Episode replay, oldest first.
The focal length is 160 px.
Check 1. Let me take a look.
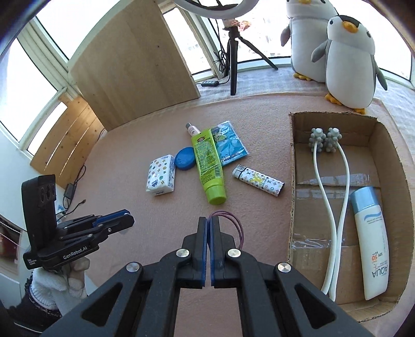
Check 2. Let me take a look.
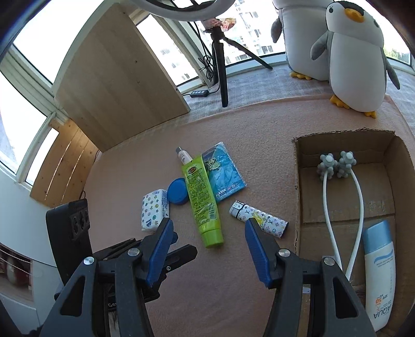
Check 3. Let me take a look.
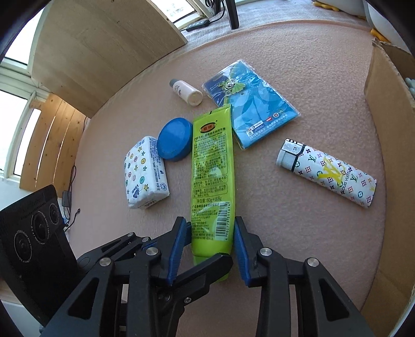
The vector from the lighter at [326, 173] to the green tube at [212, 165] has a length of 0.09 meters.
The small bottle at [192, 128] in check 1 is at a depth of 0.34 meters.
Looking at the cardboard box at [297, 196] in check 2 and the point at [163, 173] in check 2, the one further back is the point at [163, 173] in check 2.
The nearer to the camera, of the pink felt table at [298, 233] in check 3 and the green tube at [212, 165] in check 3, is the pink felt table.
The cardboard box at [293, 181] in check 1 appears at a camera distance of 0.15 meters.
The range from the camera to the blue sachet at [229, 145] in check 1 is 0.29 meters.
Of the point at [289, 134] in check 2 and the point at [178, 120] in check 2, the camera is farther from the point at [178, 120] in check 2.
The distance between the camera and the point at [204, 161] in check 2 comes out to 0.29 meters.
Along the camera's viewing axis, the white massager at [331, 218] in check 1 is 0.14 meters out.
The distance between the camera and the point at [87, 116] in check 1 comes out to 0.63 meters.
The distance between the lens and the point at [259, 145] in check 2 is 0.26 meters.
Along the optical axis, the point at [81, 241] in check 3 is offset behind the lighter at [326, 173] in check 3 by 0.24 meters.
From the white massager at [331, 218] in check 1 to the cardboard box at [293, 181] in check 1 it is 0.07 meters.
